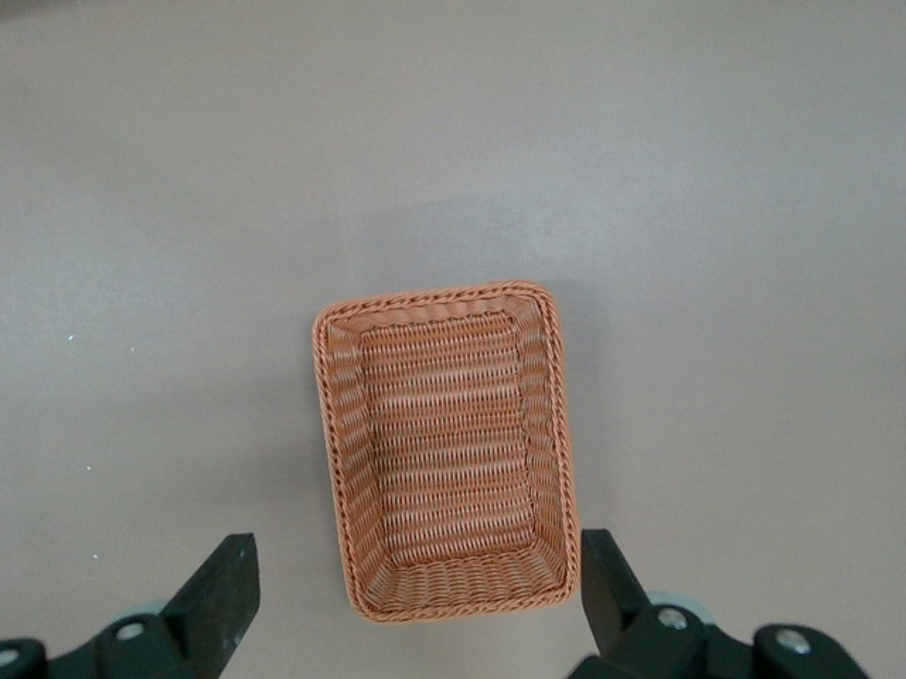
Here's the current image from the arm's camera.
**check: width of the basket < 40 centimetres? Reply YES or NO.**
YES

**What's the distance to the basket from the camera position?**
Approx. 60.5 centimetres

